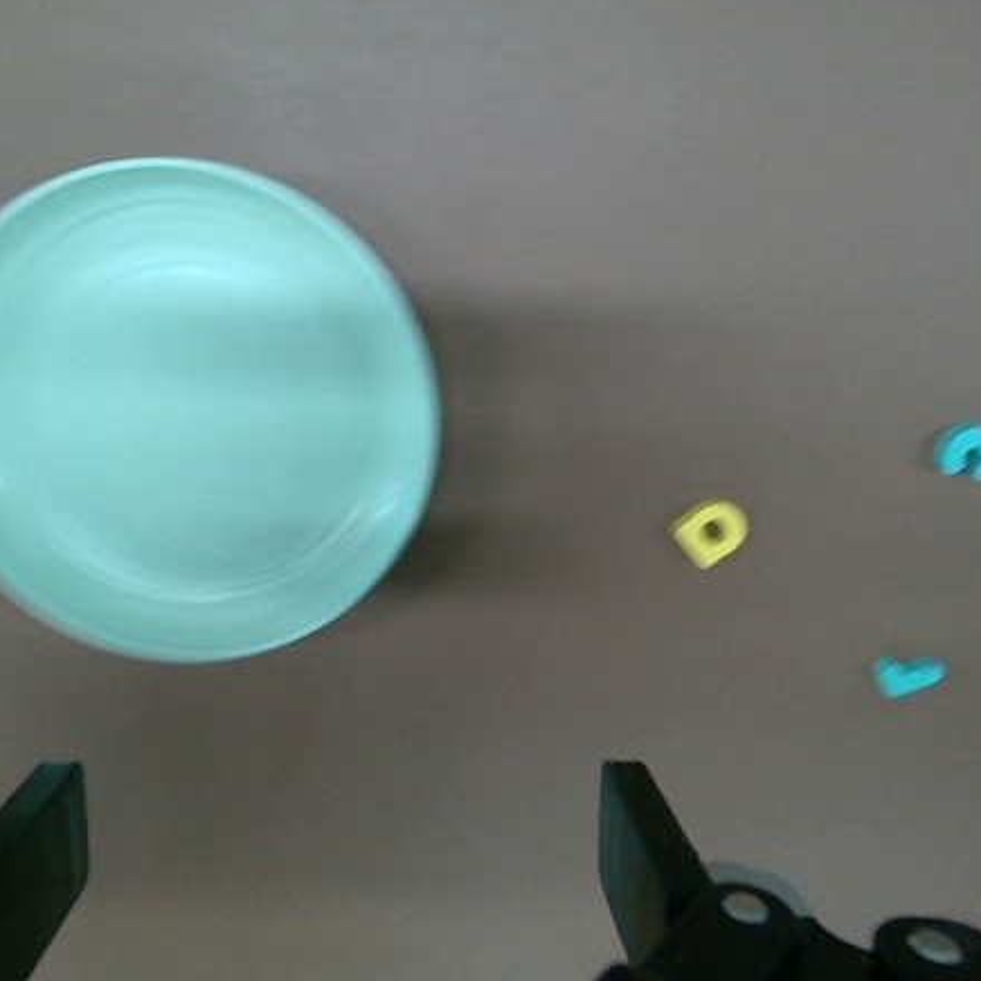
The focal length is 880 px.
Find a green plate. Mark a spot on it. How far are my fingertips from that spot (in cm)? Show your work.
Where the fingertips would meet: at (345, 780), depth ≈ 16.4 cm
Green plate: at (174, 408), depth ≈ 35.1 cm
Forward = object depth − fingertip depth = 35.1 − 16.4 = 18.7 cm
Right of the fingertips ≈ -8.1 cm
Down from the fingertips ≈ -7.9 cm
Straight-line distance = √(forward² + right² + down²) = √(18.7² + (-8.1)² + (-7.9)²) = 21.9 cm
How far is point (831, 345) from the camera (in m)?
0.35
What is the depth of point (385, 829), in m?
0.41
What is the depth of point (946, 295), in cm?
34.7
